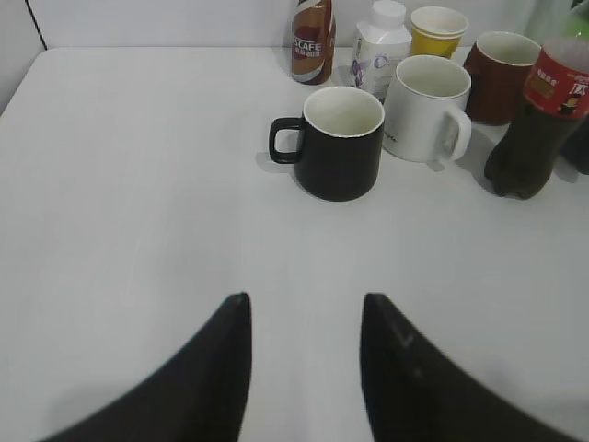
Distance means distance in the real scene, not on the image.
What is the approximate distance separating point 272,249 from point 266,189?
0.257 feet

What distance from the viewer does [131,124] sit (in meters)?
0.537

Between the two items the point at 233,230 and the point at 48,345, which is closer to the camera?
the point at 48,345

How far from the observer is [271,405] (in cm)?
32.7

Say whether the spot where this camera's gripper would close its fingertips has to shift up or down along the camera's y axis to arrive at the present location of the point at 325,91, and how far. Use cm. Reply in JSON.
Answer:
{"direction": "up", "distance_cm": 15.3}

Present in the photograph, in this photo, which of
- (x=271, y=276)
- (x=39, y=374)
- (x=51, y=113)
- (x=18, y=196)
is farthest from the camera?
(x=51, y=113)

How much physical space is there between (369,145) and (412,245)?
104 mm

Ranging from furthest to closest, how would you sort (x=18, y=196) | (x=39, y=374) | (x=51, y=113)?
(x=51, y=113) > (x=18, y=196) > (x=39, y=374)

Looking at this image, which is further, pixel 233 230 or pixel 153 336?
pixel 233 230

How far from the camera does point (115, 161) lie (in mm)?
493

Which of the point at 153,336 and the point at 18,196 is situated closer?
the point at 153,336

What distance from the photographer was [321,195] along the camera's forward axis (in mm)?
461

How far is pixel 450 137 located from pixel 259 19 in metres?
0.333

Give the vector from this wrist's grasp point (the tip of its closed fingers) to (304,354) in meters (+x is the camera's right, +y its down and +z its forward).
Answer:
(0.005, 0.080, 0.233)

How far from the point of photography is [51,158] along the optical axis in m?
0.492

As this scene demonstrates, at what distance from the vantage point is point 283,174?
0.490m

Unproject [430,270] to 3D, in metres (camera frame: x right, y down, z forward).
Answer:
(0.123, 0.058, 0.411)

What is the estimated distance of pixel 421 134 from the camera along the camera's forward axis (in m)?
0.486

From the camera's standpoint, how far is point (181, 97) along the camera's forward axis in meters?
0.580

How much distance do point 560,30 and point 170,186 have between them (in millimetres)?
573

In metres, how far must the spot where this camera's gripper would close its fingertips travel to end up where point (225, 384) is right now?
0.037

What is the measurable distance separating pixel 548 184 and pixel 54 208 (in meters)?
0.512

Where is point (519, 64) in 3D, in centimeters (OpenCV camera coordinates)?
(26.2, -16.4, 53.3)

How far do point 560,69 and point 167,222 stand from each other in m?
0.369

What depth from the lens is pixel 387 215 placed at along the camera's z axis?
456mm

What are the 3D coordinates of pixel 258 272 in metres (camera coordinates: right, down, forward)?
(-0.032, 0.059, 0.403)

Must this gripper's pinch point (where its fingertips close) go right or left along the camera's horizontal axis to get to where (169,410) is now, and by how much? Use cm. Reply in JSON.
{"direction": "left", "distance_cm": 2.1}
